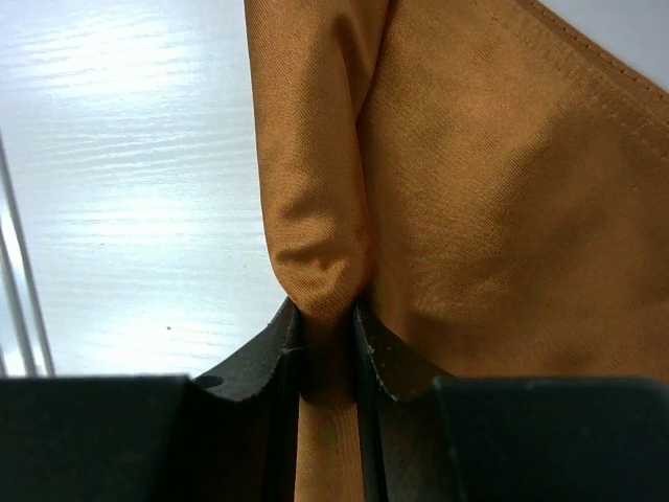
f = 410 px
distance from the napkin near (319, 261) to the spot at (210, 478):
8.2 centimetres
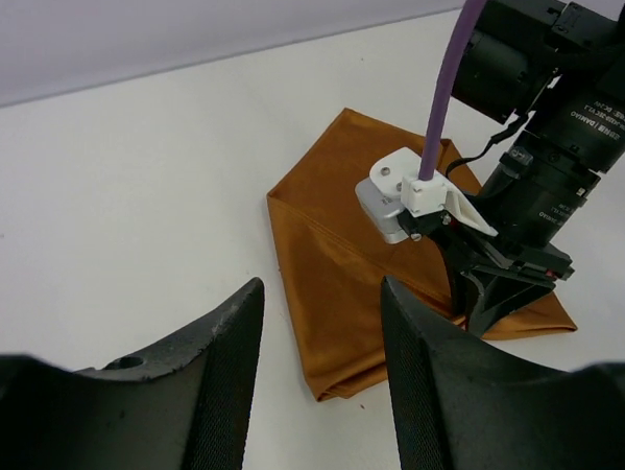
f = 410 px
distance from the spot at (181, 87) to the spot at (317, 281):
34.7 centimetres
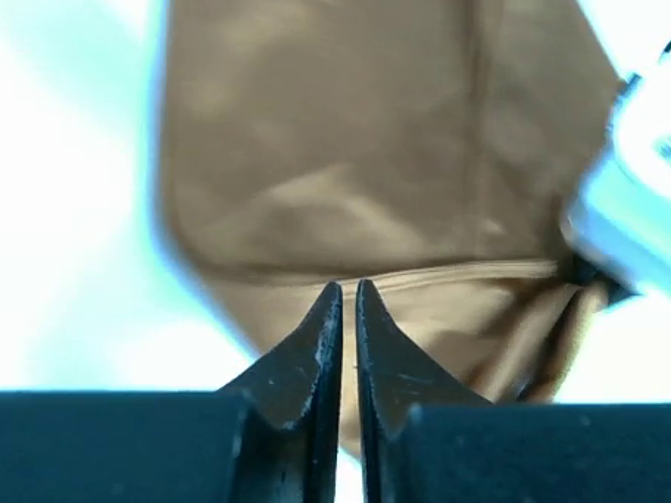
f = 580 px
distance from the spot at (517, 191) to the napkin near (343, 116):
9.9 centimetres
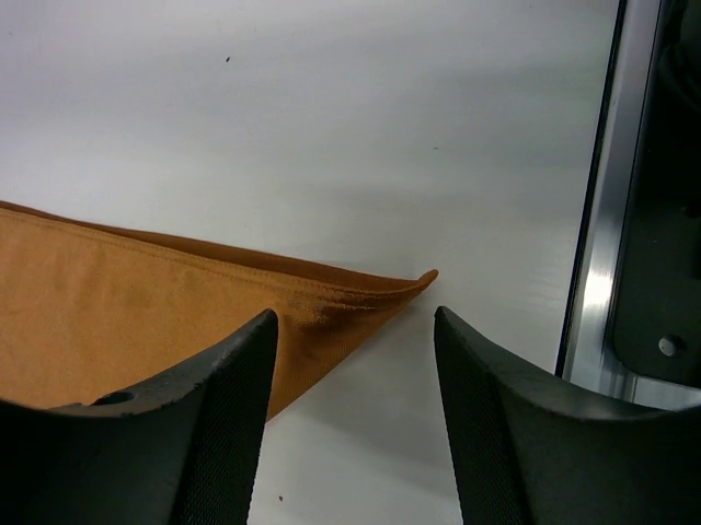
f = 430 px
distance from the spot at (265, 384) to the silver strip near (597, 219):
11.8 centimetres
